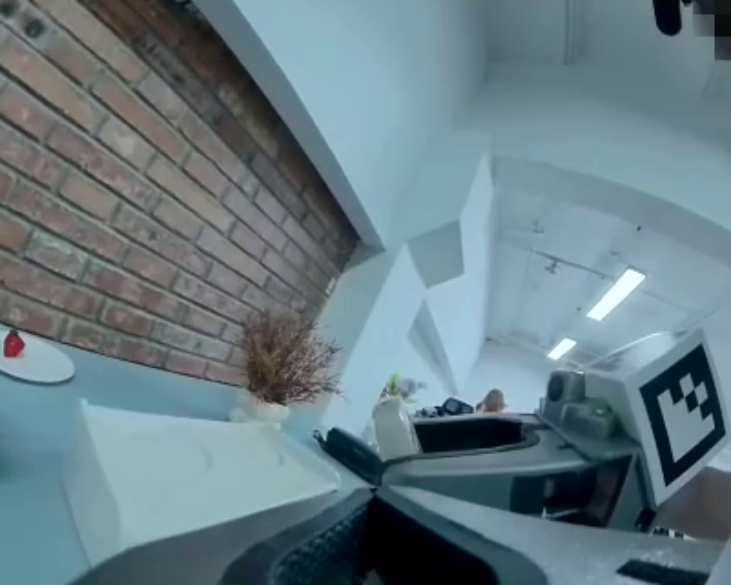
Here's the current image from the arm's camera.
Figure out the depth difference between the spot at pixel (396, 316) and the closer container at pixel (174, 461)
Give it in millimeters. Spell it out. -> nine hundred seventy-nine millimetres
Which would the camera see as farther away: the spot at pixel (560, 465) or the spot at pixel (117, 390)? -> the spot at pixel (117, 390)
From the camera's viewpoint, is the spot at pixel (422, 374) closer in than the spot at pixel (553, 181)? Return a boolean. -> false
Depth of the spot at pixel (440, 334) minus depth of the spot at pixel (536, 161)? Give it in millimeters. Spell it out. -> eight hundred sixty-eight millimetres
How far from the container at pixel (174, 461) is the spot at pixel (440, 334)? Give it in millimeters. Spell it out. -> one thousand nine hundred eighty-five millimetres
